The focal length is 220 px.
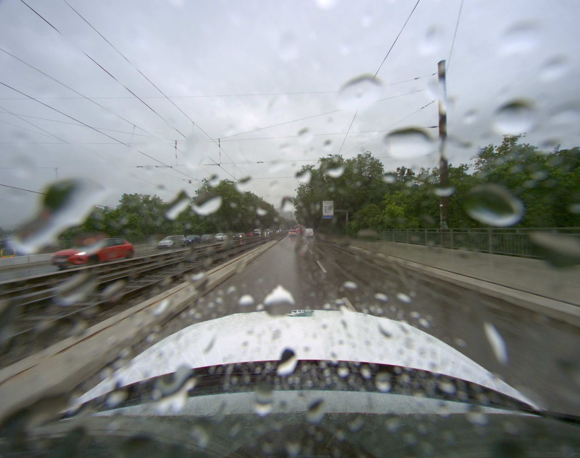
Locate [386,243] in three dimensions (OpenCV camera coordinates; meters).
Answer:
(9.14, 1.59, 21.51)

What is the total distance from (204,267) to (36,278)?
4965 millimetres

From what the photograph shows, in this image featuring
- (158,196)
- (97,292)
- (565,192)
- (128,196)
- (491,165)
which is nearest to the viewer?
(97,292)

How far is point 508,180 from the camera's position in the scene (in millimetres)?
19669

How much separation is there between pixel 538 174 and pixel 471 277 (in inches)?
933

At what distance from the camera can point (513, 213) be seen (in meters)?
18.3

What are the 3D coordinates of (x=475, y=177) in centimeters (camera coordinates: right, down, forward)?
(1816, -501, 2176)

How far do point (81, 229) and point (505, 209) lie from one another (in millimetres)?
47383

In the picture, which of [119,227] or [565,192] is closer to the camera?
[565,192]

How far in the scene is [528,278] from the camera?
530 centimetres

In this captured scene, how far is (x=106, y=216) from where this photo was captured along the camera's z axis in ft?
94.8

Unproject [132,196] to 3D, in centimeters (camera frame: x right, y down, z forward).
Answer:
(-5127, -968, 6877)

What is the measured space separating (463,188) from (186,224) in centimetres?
5382

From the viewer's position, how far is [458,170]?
2837 centimetres

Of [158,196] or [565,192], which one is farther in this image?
[158,196]

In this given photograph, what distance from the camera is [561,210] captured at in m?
27.2

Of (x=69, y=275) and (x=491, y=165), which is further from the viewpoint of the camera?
(x=491, y=165)

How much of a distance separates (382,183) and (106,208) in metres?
40.4

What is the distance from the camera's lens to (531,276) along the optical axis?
18.0ft

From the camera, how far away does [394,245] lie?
19.8 m

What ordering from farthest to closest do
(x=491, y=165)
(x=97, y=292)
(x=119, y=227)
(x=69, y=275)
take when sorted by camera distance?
(x=119, y=227)
(x=491, y=165)
(x=69, y=275)
(x=97, y=292)

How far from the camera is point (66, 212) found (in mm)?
35831

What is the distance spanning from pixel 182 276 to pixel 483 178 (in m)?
26.4
